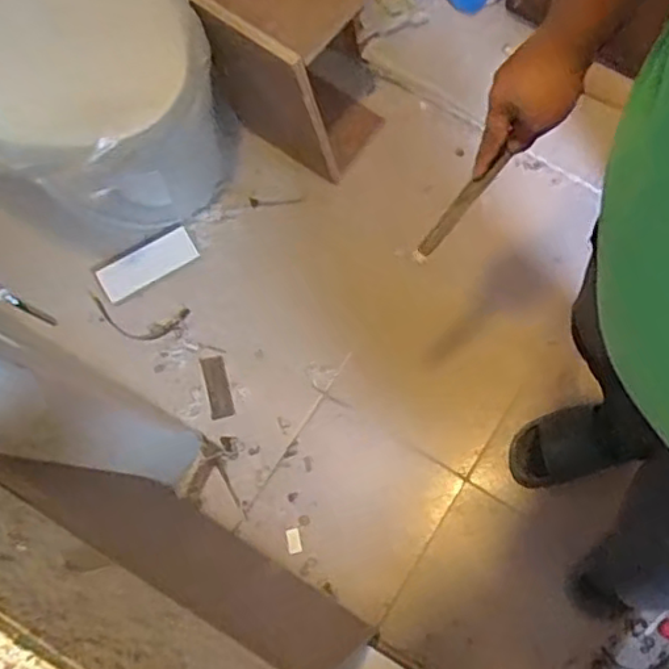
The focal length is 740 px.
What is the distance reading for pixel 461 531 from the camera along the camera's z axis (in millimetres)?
1293

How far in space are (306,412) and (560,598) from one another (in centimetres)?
56.5

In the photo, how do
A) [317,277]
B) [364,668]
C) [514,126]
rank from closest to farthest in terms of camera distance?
[514,126] < [364,668] < [317,277]

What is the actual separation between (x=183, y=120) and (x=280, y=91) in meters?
0.215

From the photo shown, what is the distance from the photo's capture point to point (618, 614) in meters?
1.207

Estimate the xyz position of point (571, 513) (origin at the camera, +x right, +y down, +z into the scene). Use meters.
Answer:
(0.430, 0.326, 1.290)

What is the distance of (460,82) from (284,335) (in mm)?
612

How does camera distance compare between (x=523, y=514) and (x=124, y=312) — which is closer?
(x=523, y=514)

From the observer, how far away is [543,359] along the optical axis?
131.6cm

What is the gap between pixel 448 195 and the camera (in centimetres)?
146.5

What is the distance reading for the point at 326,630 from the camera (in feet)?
4.155

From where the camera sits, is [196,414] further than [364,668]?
Yes

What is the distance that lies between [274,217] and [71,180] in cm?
44.9

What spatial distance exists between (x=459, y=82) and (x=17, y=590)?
1240 millimetres

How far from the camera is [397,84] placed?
4.877 ft

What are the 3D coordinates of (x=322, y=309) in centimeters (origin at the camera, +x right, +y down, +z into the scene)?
(-1.4, -4.8, 147.9)

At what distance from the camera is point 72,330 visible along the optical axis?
1468 mm

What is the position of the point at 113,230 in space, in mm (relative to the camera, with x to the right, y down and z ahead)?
(-402, -196, 1532)

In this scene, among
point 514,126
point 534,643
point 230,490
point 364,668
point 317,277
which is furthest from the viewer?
point 317,277

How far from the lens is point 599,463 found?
1.221m

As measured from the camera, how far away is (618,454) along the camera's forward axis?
3.981 ft

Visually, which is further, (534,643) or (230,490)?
(230,490)

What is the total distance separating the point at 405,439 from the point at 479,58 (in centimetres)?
77.5
